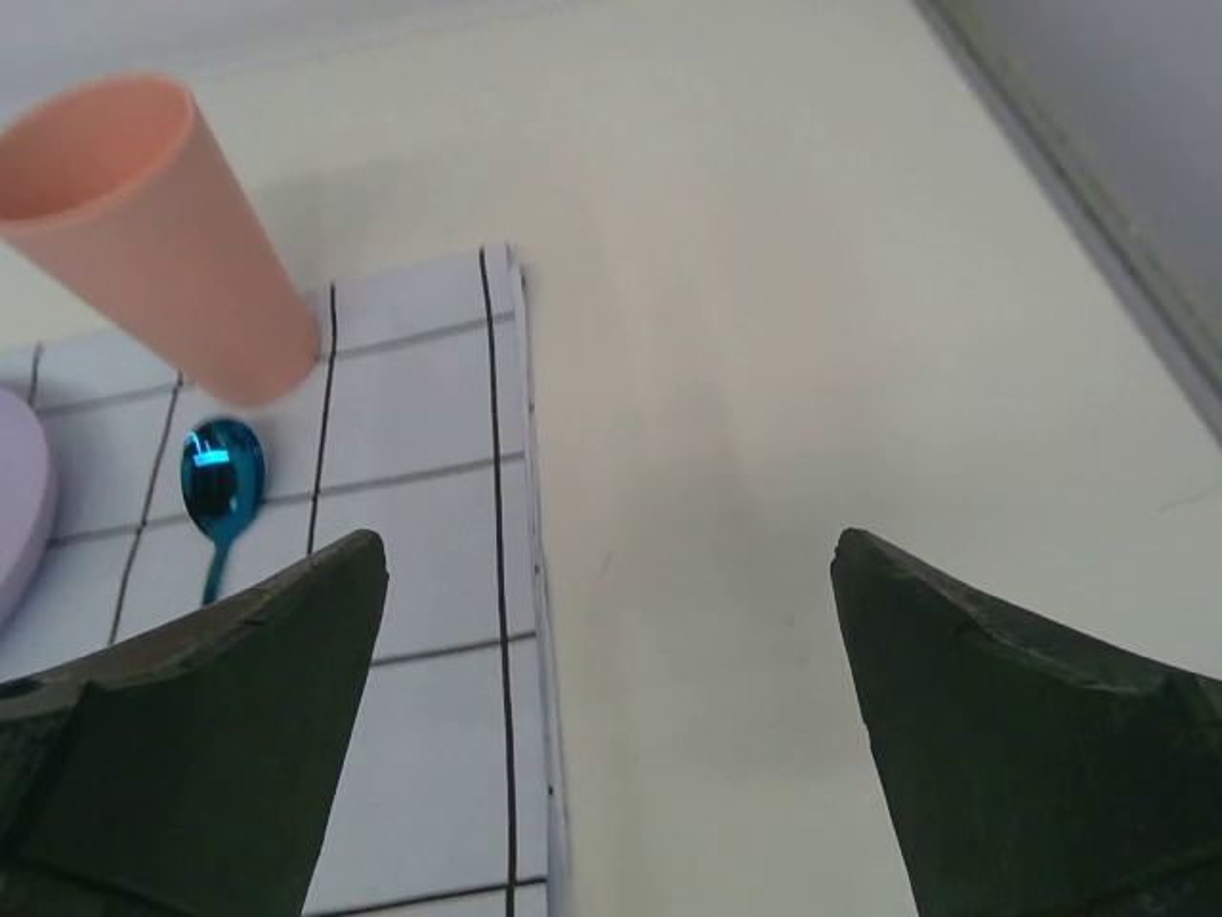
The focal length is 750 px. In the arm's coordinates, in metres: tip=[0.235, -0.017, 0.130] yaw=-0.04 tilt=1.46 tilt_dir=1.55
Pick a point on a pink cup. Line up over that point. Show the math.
Pink cup: at (125, 201)
Going straight down, the gripper lands at: (668, 705)
Gap right in the image ≈ -0.171 m
Gap up in the image ≈ 0.147 m
Image right, in the arm's axes = (cos(yaw), sin(yaw)) = (cos(-0.04), sin(-0.04)) = (0.999, -0.040)
Image up, in the arm's axes = (-sin(yaw), cos(yaw)) = (0.040, 0.999)
Move = gap right · image right + gap up · image up = -0.171 · (0.999, -0.040) + 0.147 · (0.040, 0.999) = (-0.165, 0.154) m
New position = tip + move = (0.235, -0.017) + (-0.165, 0.154) = (0.070, 0.137) m
Length of the move = √((-0.165)² + 0.154²) = 0.226 m
Lined up already (within 0.02 m)? 0.226 ≥ 0.02, so no
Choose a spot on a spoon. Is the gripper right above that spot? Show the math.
Spoon: at (222, 467)
Going straight down, the gripper lands at: (668, 705)
Gap right in the image ≈ -0.185 m
Gap up in the image ≈ 0.102 m
Image right, in the arm's axes = (cos(yaw), sin(yaw)) = (cos(-0.04), sin(-0.04)) = (0.999, -0.040)
Image up, in the arm's axes = (-sin(yaw), cos(yaw)) = (0.040, 0.999)
Move = gap right · image right + gap up · image up = -0.185 · (0.999, -0.040) + 0.102 · (0.040, 0.999) = (-0.181, 0.109) m
New position = tip + move = (0.235, -0.017) + (-0.181, 0.109) = (0.054, 0.092) m
Length of the move = √((-0.181)² + 0.109²) = 0.211 m
Lined up (within 0.02 m)? 0.211 ≥ 0.02, so no
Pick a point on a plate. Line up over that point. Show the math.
Plate: at (27, 469)
Going straight down, the gripper lands at: (668, 705)
Gap right in the image ≈ -0.296 m
Gap up in the image ≈ 0.116 m
Image right, in the arm's axes = (cos(yaw), sin(yaw)) = (cos(-0.04), sin(-0.04)) = (0.999, -0.040)
Image up, in the arm's axes = (-sin(yaw), cos(yaw)) = (0.040, 0.999)
Move = gap right · image right + gap up · image up = -0.296 · (0.999, -0.040) + 0.116 · (0.040, 0.999) = (-0.291, 0.128) m
New position = tip + move = (0.235, -0.017) + (-0.291, 0.128) = (-0.056, 0.111) m
Length of the move = √((-0.291)² + 0.128²) = 0.318 m
Lined up already (within 0.02 m)? 0.318 ≥ 0.02, so no
